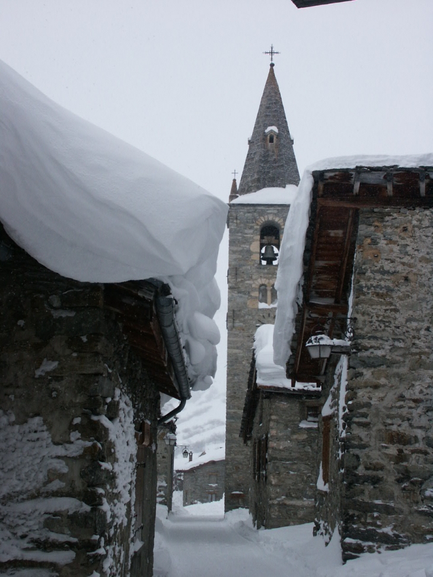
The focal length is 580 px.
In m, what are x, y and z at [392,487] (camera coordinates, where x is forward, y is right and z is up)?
(6.12, 1.87, -2.10)

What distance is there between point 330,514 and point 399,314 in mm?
2662

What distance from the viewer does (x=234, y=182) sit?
29.8 meters

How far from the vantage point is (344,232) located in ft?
22.7

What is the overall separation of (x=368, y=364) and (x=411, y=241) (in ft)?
4.99

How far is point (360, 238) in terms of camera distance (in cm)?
670

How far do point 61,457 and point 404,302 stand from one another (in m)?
4.32

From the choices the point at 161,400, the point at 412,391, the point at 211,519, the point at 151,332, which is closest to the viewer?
the point at 151,332

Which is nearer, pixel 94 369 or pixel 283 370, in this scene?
pixel 94 369

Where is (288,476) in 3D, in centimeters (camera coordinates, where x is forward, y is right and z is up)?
(1142, 142, -371)

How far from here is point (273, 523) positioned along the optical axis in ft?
37.1

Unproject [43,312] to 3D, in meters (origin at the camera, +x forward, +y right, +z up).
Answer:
(4.00, -1.19, -0.16)

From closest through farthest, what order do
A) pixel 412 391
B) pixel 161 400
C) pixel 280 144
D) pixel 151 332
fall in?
pixel 151 332 → pixel 412 391 → pixel 161 400 → pixel 280 144

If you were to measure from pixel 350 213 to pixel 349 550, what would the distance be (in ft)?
12.1

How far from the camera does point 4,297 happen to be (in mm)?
4035

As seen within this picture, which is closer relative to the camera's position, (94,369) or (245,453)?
(94,369)

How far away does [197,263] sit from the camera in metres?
4.53

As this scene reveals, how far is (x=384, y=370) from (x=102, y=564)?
151 inches

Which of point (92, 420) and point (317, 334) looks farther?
point (317, 334)

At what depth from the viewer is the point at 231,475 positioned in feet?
70.2

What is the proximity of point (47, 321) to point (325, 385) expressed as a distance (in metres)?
5.40

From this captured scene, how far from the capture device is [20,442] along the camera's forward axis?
3.79 m

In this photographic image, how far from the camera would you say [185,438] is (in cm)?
7200
